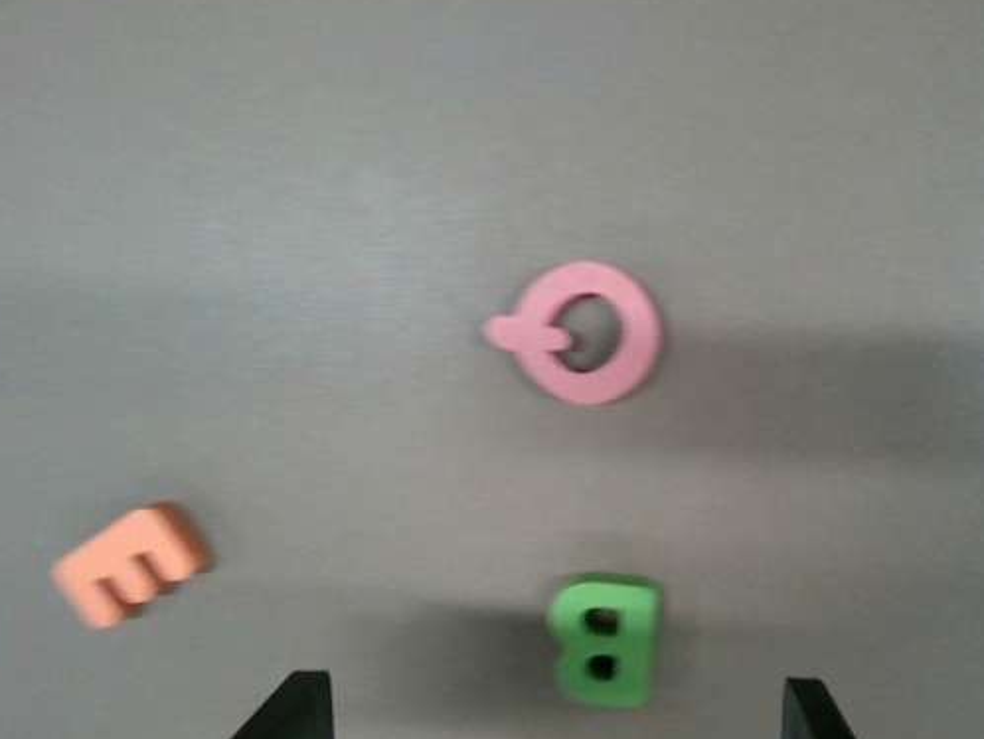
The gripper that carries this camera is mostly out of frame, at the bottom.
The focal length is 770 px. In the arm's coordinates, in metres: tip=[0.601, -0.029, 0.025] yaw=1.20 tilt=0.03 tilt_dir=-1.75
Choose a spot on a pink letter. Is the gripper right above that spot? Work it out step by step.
Pink letter: pixel (585, 332)
Where the gripper would land: (567, 668)
Gap right in the image ≈ 0.006 m
Gap up in the image ≈ 0.082 m
Image right, in the arm's axes = (cos(yaw), sin(yaw)) = (cos(1.20), sin(1.20)) = (0.362, 0.932)
Image up, in the arm's axes = (-sin(yaw), cos(yaw)) = (-0.932, 0.362)
Move = gap right · image right + gap up · image up = 0.006 · (0.362, 0.932) + 0.082 · (-0.932, 0.362) = (-0.074, 0.035) m
New position = tip + move = (0.601, -0.029) + (-0.074, 0.035) = (0.527, 0.006) m
Length of the move = √((-0.074)² + 0.035²) = 0.082 m
Lined up (within 0.02 m)? 0.082 ≥ 0.02, so no
